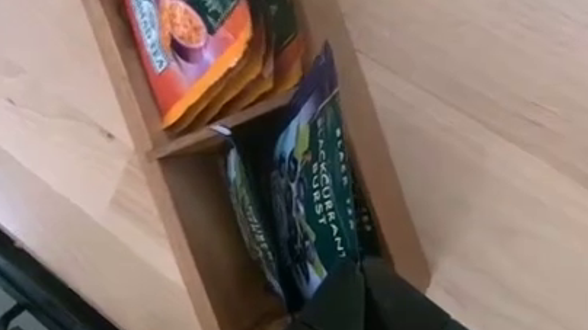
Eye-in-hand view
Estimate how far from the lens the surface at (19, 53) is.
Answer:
10.5 in
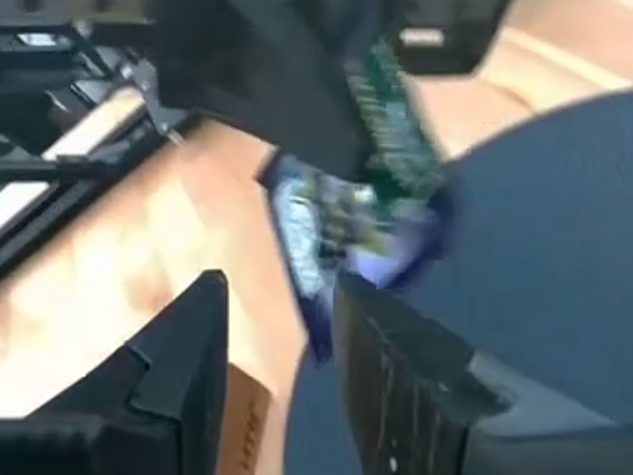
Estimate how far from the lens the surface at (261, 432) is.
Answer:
14.3 in
